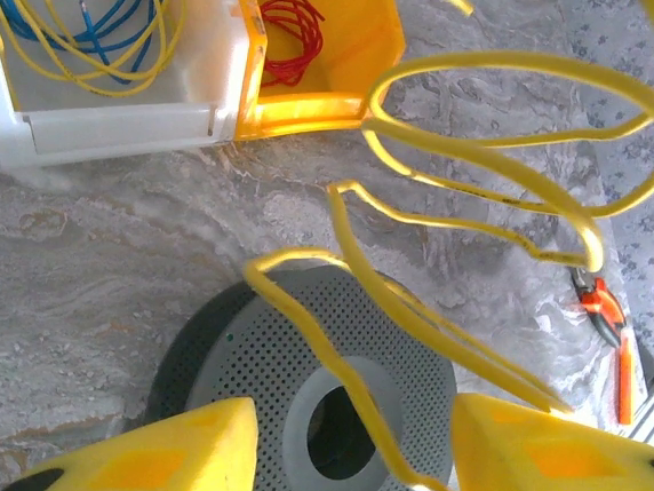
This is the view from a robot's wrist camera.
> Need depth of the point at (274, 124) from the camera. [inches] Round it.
12
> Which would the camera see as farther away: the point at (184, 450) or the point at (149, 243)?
point at (149, 243)
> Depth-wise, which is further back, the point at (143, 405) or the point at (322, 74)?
point at (322, 74)
